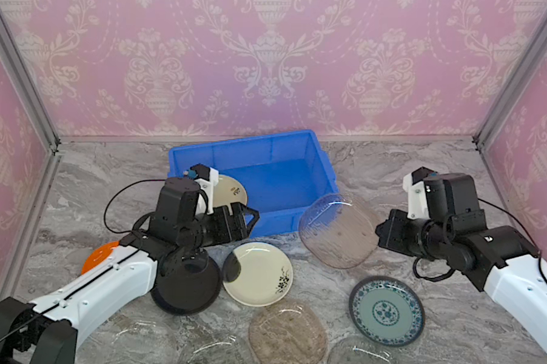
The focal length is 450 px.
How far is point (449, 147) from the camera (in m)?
1.222
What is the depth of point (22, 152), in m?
1.148
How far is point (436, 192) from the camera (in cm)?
63.8
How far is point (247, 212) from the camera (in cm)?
82.0
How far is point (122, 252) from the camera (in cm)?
61.8
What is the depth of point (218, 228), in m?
0.785
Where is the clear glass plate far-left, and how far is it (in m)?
(140, 363), 0.861 m
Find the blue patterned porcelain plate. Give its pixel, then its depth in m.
(384, 310), 0.921 m
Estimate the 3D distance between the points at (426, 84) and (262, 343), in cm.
75.0
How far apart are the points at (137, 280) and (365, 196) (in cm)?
68.8
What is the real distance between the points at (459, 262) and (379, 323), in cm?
37.1
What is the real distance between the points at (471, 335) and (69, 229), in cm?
90.0
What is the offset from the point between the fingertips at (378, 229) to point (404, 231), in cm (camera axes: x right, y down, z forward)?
1.0, -0.8, -10.7
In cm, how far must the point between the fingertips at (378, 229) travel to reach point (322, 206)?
11.0
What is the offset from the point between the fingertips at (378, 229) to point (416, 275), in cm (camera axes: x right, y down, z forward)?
2.4, 6.0, -12.1
